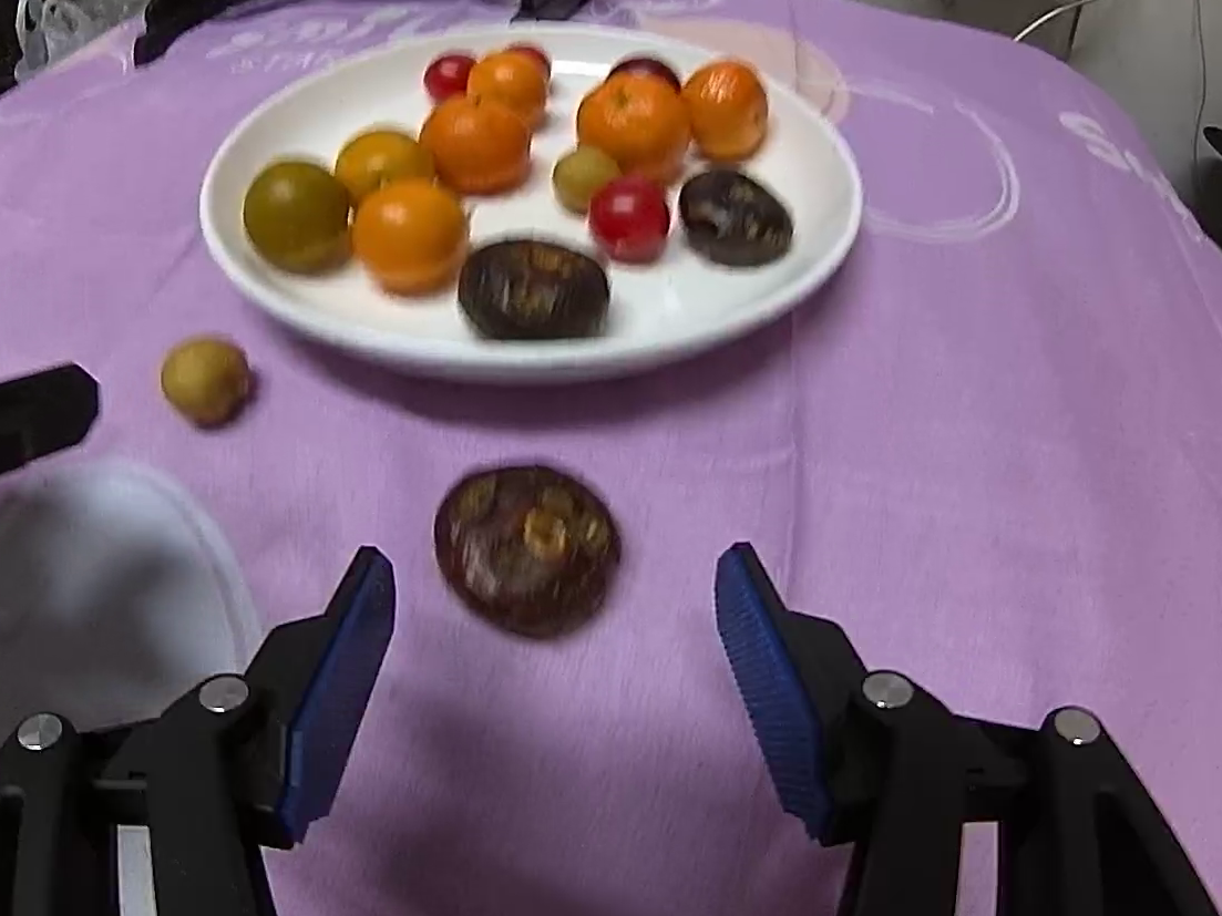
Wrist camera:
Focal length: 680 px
Query: If the image were flipped left-to-right, on which side of the dark passion fruit near (529,551) would the small yellow-green fruit near (204,381) be, right or left?
Result: Right.
Query: Printing this photo line by line beginning at the top, would the dark passion fruit near (529,551) start printing earlier than the small yellow-green fruit near (204,381)?
Result: No.
Query: If you nudge a selection box from the dark passion fruit near (529,551) to the small yellow-green fruit near (204,381) on this image using arrow keys, do you press left or right?
Result: Left.
